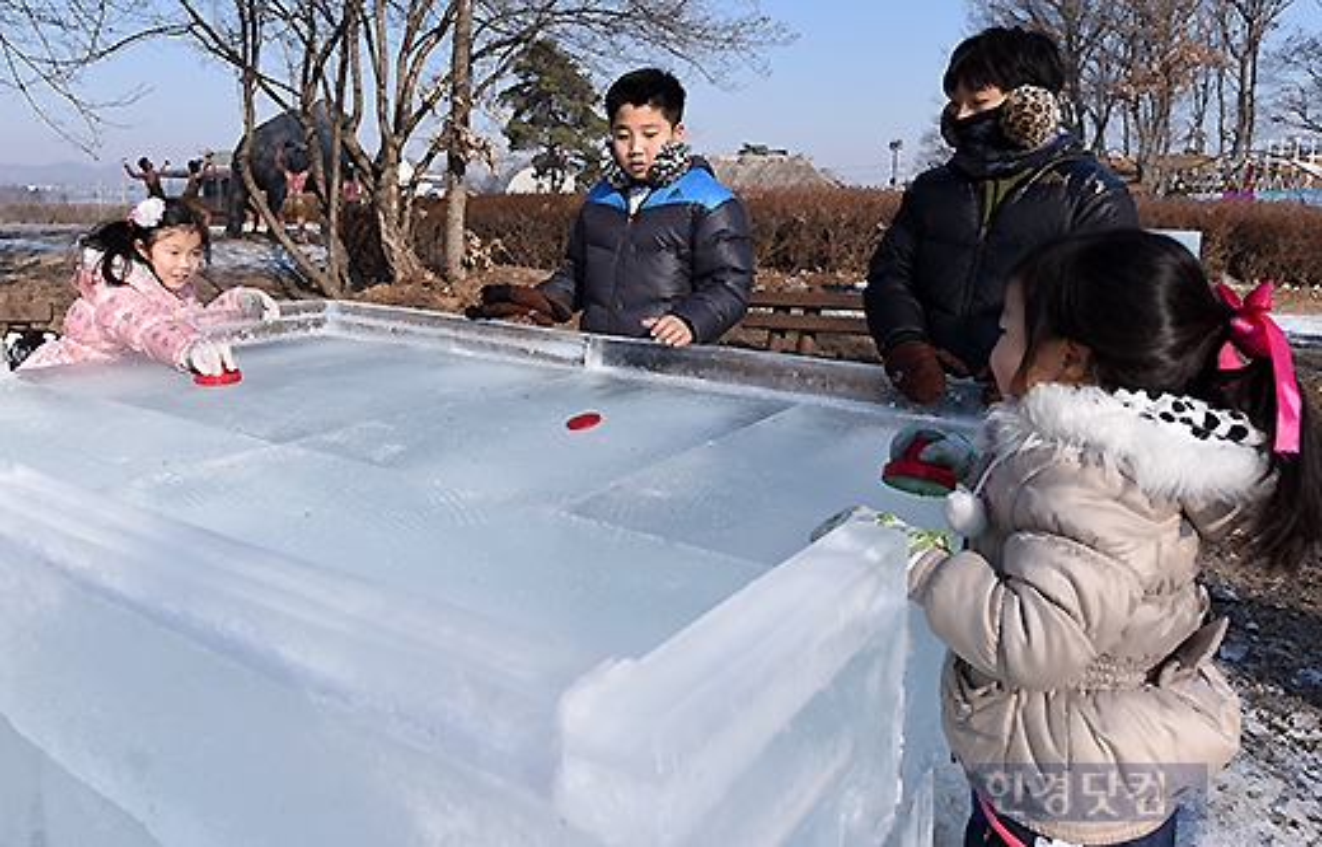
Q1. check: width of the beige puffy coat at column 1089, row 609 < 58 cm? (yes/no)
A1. yes

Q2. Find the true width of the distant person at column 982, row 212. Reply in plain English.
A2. 38 cm or so.

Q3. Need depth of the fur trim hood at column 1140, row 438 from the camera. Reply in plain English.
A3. Close to 124 cm.

